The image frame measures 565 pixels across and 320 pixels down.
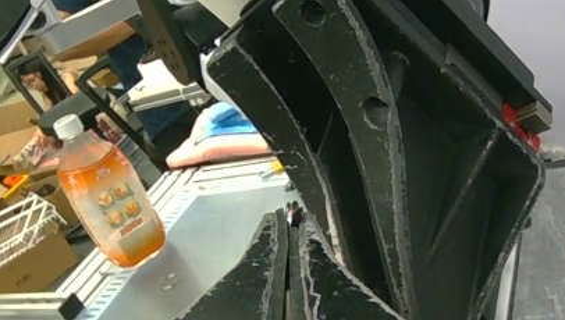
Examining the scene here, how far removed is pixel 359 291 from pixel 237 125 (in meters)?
0.89

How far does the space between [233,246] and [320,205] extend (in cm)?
54.9

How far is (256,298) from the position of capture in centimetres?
9.0

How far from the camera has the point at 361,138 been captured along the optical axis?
0.565 feet

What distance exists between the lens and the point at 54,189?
308.3 centimetres

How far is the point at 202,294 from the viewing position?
0.67m

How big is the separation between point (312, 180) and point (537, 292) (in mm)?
368

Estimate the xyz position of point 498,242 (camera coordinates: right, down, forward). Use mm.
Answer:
(67, 26, 185)

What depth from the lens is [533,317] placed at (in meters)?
0.46

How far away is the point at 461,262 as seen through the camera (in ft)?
0.59

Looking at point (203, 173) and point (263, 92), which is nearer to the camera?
point (263, 92)

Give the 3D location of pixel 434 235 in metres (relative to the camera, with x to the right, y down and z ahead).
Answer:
(0.044, 0.022, 0.174)

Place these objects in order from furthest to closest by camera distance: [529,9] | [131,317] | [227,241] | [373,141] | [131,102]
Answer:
1. [131,102]
2. [227,241]
3. [131,317]
4. [529,9]
5. [373,141]

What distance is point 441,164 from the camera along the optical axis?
18.4cm

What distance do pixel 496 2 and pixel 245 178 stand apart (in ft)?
1.37

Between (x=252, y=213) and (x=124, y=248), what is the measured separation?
165 mm

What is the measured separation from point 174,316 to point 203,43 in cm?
30.4

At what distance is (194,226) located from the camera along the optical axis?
810 mm

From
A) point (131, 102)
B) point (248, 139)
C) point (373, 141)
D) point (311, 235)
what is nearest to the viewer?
point (311, 235)

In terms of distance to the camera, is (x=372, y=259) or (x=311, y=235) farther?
(x=372, y=259)

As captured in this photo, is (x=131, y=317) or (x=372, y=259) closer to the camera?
(x=372, y=259)

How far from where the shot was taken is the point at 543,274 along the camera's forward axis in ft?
1.63

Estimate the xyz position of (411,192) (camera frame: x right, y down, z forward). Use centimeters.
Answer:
(3.8, 0.9, 17.4)
